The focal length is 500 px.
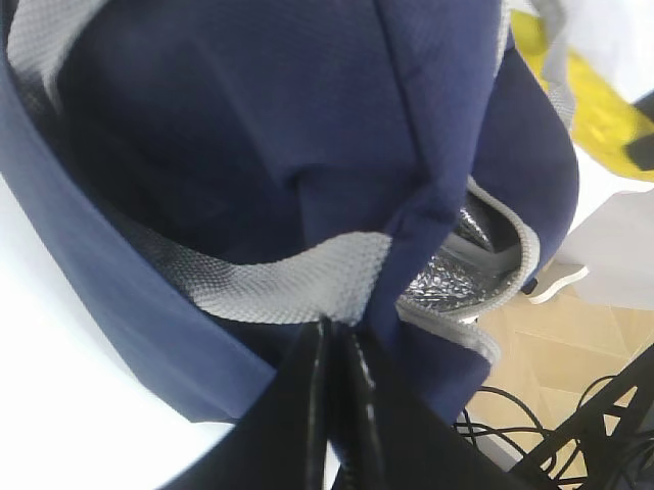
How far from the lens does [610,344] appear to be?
5.031 feet

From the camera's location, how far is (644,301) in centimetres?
128.0

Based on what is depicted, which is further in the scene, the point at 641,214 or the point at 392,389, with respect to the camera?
the point at 641,214

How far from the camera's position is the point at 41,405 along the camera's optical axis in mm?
237

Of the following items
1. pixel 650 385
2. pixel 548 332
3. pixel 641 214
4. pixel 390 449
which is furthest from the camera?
pixel 548 332

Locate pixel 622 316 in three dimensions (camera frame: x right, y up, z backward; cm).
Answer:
(91.2, -27.3, -156.6)

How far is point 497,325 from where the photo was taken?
52.35 inches

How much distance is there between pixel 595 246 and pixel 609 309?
427 mm

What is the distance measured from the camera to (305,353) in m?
0.099

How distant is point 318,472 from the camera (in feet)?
0.212

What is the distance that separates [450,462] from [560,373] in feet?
5.104

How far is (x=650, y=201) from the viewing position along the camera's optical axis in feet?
3.379

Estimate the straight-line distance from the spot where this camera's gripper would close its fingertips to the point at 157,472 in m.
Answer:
0.191

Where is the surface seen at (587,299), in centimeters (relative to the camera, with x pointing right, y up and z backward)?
(72.2, -19.7, -140.8)

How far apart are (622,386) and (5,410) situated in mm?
560

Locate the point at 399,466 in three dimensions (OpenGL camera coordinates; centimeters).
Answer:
(0.9, -3.0, -6.5)

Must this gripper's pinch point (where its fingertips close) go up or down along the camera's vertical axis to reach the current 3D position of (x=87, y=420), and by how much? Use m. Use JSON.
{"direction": "down", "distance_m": 0.058}

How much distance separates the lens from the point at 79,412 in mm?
245

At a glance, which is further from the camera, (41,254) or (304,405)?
(41,254)

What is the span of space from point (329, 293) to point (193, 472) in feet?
0.176

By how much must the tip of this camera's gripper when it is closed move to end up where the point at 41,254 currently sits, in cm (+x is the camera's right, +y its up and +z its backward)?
(-13.7, 2.3, -11.9)

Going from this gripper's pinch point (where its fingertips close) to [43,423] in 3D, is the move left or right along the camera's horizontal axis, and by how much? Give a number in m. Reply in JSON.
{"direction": "left", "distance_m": 0.136}

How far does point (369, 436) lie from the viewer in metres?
0.073

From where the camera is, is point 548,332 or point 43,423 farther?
point 548,332

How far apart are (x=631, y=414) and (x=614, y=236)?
0.741 meters

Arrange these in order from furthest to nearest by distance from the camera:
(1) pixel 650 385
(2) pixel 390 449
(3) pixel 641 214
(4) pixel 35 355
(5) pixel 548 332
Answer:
(5) pixel 548 332
(3) pixel 641 214
(1) pixel 650 385
(4) pixel 35 355
(2) pixel 390 449

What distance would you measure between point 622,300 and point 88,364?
139.9 cm
